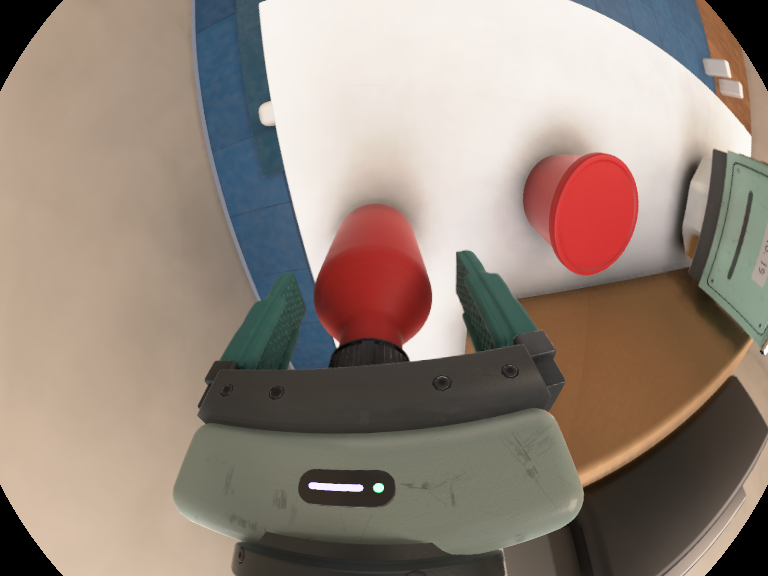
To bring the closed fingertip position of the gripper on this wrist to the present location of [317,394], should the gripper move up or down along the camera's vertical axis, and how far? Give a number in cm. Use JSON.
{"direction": "down", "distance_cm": 3.1}

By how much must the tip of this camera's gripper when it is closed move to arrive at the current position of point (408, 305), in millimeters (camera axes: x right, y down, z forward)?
(18, 13, -17)

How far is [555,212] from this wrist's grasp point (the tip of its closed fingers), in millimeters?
148

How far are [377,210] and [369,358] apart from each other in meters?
0.14

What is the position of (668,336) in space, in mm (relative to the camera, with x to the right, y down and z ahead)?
(340, 58, 171)

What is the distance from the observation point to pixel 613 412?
0.14m

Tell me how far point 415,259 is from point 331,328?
63 millimetres

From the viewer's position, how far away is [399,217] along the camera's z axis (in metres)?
0.21

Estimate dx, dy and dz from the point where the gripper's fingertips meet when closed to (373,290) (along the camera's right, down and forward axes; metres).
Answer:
(-0.001, 0.005, -0.022)

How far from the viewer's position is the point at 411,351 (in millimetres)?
339

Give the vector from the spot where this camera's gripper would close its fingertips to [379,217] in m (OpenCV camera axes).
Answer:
(0.001, -0.050, 0.039)

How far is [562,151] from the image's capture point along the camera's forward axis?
0.20m

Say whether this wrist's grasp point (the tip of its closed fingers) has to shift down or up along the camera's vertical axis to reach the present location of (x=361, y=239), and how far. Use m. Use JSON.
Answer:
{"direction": "up", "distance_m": 0.025}

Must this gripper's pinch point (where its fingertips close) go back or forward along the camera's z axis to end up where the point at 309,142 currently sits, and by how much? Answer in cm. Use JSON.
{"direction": "forward", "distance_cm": 5.1}

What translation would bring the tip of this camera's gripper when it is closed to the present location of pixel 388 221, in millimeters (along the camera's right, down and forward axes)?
(8, -45, 35)

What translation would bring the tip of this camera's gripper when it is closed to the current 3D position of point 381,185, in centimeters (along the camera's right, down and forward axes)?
(0.2, -9.1, 7.4)

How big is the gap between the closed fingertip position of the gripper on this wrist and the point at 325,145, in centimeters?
14.4

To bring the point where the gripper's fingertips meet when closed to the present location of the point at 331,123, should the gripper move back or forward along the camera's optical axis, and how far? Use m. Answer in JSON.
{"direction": "forward", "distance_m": 0.042}

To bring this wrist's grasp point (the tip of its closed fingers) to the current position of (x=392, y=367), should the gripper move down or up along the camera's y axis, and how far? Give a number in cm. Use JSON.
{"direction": "down", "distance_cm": 2.4}

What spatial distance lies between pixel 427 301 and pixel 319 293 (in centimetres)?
6.3
